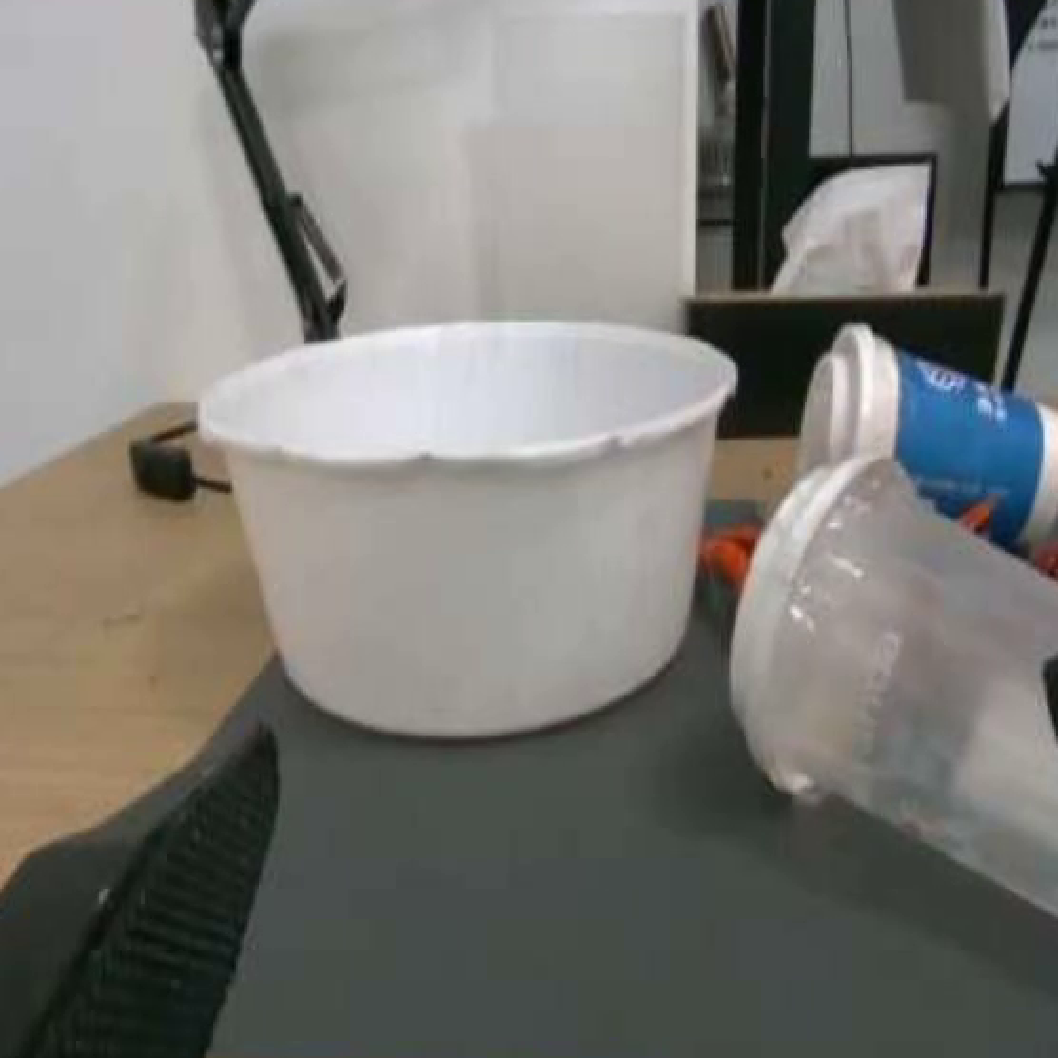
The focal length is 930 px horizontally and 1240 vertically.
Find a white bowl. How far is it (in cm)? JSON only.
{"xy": [474, 499], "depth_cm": 31.0}
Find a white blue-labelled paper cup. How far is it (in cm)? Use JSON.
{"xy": [975, 442], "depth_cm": 45.9}
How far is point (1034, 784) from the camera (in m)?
0.239
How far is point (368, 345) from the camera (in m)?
0.487
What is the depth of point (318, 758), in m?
0.353
